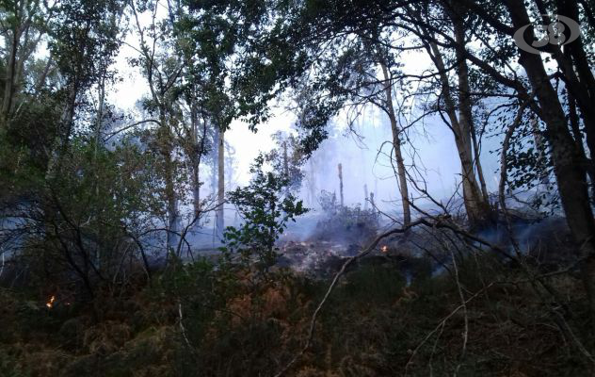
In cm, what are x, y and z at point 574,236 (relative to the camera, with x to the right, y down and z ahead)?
(351, 60, 441)

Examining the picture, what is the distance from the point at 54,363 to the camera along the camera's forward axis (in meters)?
5.48

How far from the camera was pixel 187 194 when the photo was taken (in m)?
13.2

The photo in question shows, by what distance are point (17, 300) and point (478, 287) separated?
355 inches

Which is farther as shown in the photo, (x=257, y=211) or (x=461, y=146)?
(x=461, y=146)

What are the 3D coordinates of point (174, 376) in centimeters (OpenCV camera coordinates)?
(-163, 250, 463)

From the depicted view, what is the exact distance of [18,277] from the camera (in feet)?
28.8

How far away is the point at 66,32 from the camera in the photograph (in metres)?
10.7

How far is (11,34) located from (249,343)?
20764 millimetres

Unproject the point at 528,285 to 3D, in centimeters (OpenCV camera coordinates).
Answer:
(396, 166, 597)

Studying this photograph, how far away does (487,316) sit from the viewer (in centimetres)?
558

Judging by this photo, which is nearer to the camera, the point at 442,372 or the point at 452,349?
the point at 442,372

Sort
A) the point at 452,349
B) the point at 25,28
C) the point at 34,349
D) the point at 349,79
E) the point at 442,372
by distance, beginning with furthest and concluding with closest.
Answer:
the point at 25,28 > the point at 349,79 > the point at 34,349 > the point at 452,349 > the point at 442,372

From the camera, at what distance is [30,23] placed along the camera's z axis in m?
15.0

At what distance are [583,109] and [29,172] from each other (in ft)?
32.5

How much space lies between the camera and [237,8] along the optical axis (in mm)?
7168

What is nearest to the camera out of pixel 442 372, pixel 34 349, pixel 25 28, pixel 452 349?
pixel 442 372

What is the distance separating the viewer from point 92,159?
846 centimetres

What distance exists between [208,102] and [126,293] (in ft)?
17.0

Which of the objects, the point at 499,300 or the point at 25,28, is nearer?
the point at 499,300

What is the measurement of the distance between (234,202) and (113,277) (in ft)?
11.5

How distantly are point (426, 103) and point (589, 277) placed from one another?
5253 mm

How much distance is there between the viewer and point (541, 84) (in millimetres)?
4469
